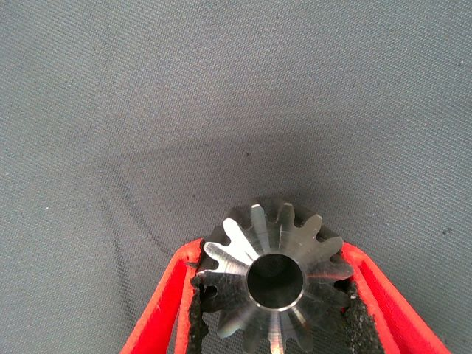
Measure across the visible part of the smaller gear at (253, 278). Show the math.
Actual size ≈ 3.8 cm
Opposite edges: (203, 280), (348, 276)
Apparent size = √((348 - 203)² + (280 - 276)²) = 145 px
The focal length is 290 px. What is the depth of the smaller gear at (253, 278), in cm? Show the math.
Distance from the camera = focal length · actual size / apparent size = 290 · 3.8 / 145 = 7.6 cm
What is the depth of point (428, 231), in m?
0.103
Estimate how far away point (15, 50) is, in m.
0.106
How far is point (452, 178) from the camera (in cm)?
10.2
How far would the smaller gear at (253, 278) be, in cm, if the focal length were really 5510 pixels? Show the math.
Distance from the camera = focal length · actual size / apparent size = 5510 · 3.8 / 145 = 144.4 cm
